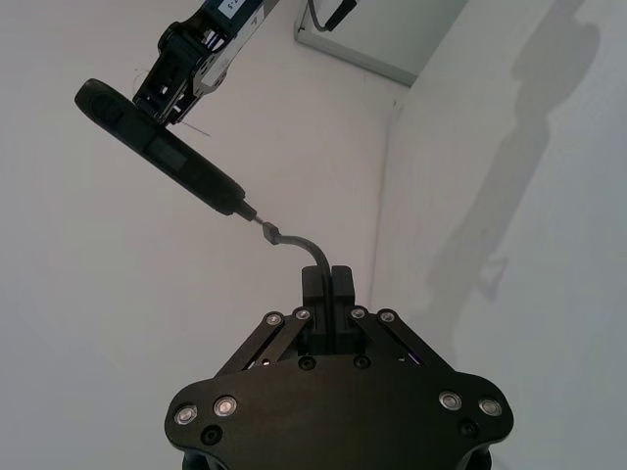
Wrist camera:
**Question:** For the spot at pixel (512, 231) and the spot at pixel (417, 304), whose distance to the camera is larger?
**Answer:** The spot at pixel (417, 304).

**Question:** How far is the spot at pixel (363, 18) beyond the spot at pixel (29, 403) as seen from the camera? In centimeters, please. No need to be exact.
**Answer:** Estimated 48 centimeters.

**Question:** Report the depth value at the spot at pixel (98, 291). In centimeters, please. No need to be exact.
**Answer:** Estimated at 53 centimeters.

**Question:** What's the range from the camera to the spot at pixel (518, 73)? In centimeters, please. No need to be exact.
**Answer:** Approximately 51 centimeters.

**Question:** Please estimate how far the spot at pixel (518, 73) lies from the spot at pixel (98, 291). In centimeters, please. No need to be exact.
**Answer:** approx 64 centimeters

